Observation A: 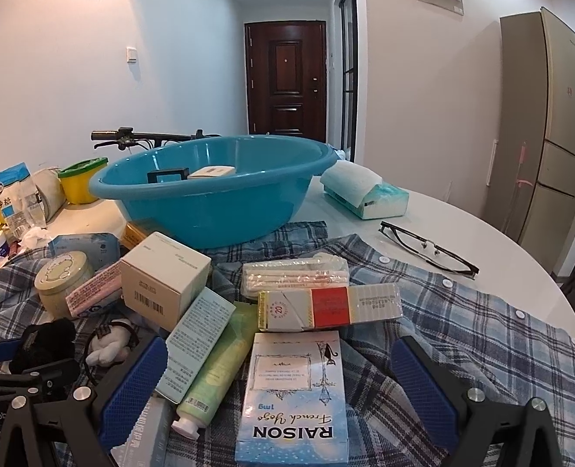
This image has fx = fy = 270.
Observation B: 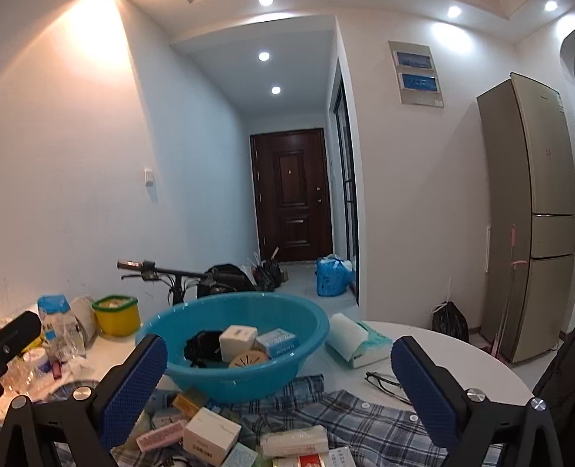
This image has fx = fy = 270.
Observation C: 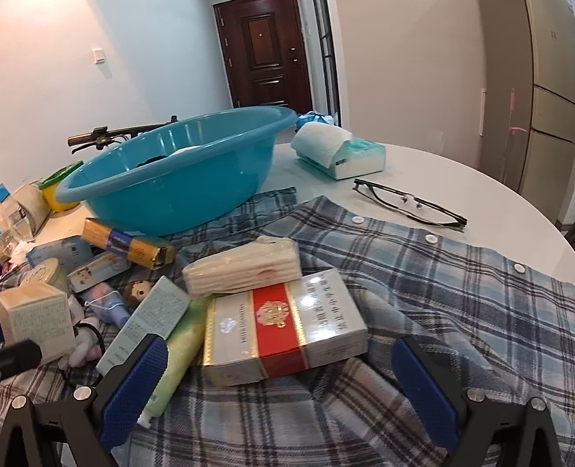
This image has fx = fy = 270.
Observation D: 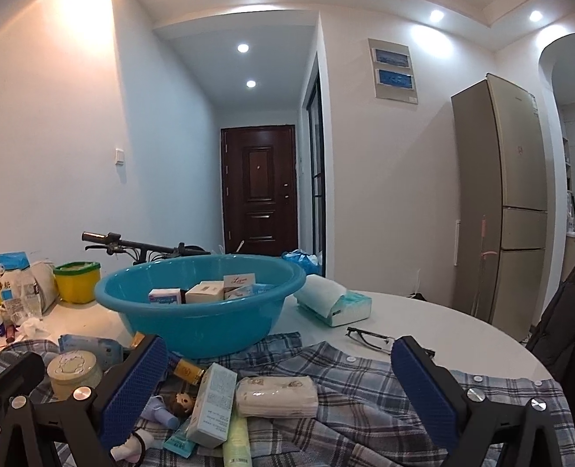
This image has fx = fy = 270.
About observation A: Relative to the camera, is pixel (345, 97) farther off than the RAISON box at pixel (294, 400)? Yes
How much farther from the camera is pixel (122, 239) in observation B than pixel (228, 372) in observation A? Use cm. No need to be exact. 102cm
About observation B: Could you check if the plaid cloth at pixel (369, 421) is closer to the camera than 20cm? No
